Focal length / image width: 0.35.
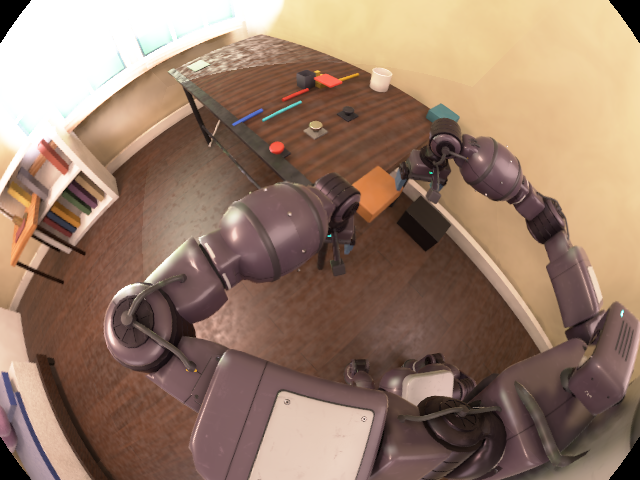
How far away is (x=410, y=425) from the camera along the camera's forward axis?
168 mm

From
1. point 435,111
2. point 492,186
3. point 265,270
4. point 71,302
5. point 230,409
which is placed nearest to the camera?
point 230,409

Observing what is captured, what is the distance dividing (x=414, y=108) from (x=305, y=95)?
476 mm

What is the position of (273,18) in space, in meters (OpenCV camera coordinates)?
(-0.397, -1.889, 1.238)

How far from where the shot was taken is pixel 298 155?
2.207 ft

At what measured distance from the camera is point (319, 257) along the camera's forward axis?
1.11 m

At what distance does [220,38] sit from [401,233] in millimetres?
2487

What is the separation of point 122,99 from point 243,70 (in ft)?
4.91

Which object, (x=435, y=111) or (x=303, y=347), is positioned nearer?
(x=435, y=111)

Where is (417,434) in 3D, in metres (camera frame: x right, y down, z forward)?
(0.100, 0.199, 0.155)

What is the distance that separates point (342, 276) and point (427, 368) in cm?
73.7

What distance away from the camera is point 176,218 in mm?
1424

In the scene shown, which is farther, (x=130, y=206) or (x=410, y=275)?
(x=130, y=206)

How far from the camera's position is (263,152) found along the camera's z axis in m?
0.66

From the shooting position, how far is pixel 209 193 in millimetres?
1508

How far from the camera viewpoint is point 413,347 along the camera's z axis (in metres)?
1.16

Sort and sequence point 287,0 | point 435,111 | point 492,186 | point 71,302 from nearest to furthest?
point 492,186 < point 435,111 < point 287,0 < point 71,302

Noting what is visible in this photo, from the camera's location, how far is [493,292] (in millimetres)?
1291

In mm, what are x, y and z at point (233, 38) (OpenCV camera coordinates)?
(-888, -2068, 1545)

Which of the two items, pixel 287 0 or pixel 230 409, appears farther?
pixel 287 0

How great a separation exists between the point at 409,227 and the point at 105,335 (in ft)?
4.84

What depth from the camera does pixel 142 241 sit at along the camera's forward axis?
1.34 metres

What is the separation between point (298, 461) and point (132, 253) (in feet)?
6.04
